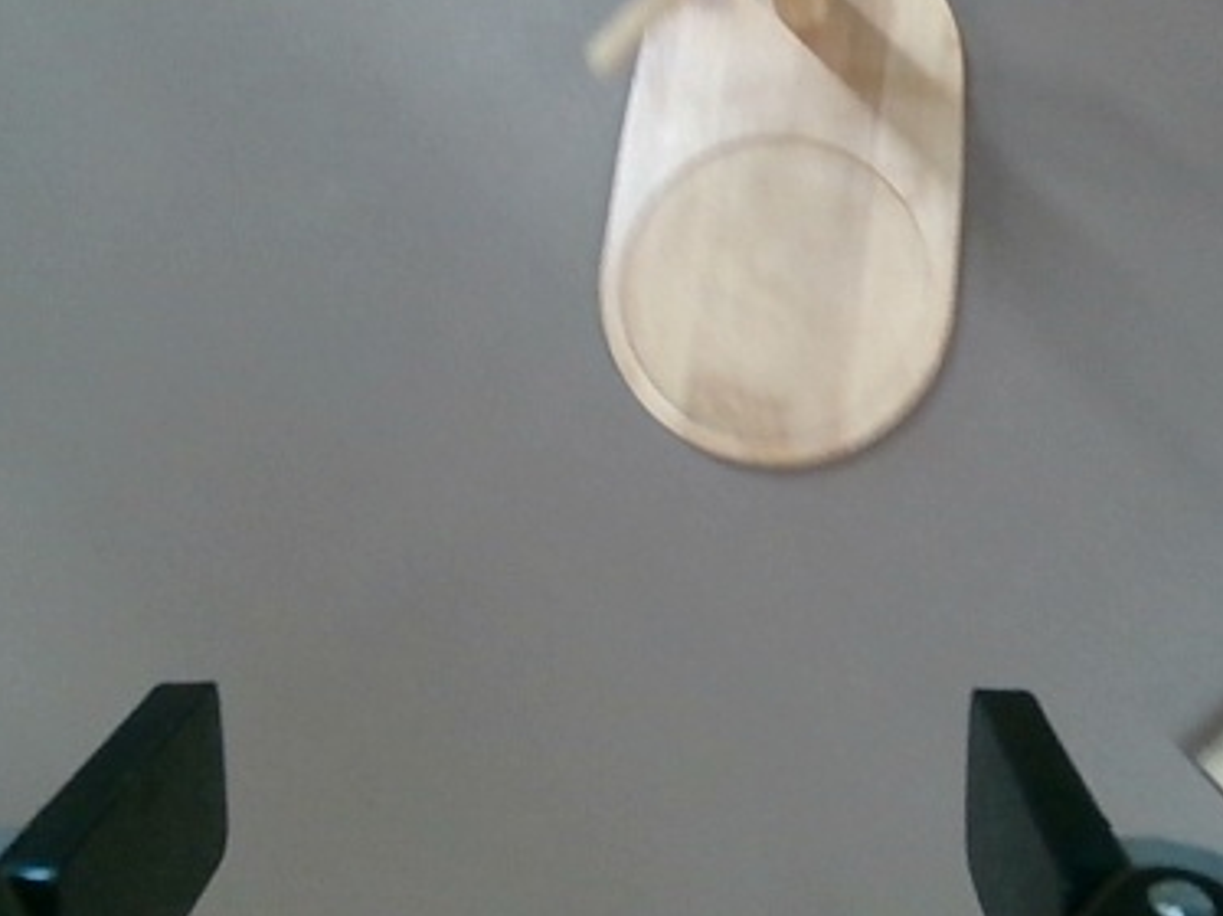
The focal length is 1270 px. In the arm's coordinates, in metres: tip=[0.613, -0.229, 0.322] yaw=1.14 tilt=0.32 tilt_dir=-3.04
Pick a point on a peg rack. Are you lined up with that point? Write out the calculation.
Peg rack: at (786, 237)
Going straight down, the gripper lands at: (797, 602)
Error right in the image ≈ 0.001 m
Error up in the image ≈ 0.139 m
Image right, in the arm's axes = (cos(yaw), sin(yaw)) = (cos(1.14), sin(1.14)) = (0.418, 0.909)
Image up, in the arm's axes = (-sin(yaw), cos(yaw)) = (-0.909, 0.418)
Move = error right × image right + error up × image up = 0.001 × (0.418, 0.909) + 0.139 × (-0.909, 0.418) = (-0.126, 0.059) m
New position = tip + move = (0.613, -0.229) + (-0.126, 0.059) = (0.487, -0.170) m
Distance to move = √((-0.126)² + 0.059²) = 0.139 m
Lined up (within 0.02 m)? 0.139 ≥ 0.02, so no
